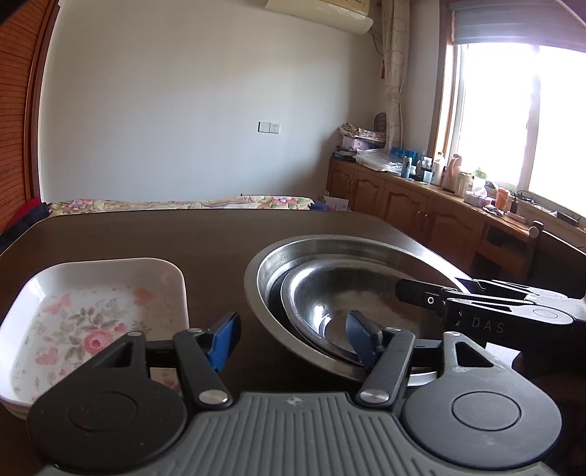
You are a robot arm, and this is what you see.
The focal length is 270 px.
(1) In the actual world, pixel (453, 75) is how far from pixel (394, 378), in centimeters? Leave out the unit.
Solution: 222.3
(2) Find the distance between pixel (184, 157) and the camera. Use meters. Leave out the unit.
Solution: 1.849
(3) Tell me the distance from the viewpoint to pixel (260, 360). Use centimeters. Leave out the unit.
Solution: 18.1
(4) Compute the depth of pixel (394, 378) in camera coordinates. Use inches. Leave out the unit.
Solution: 2.6
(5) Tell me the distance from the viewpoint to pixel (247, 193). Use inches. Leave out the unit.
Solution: 85.2
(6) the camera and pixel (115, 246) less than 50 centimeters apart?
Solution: yep
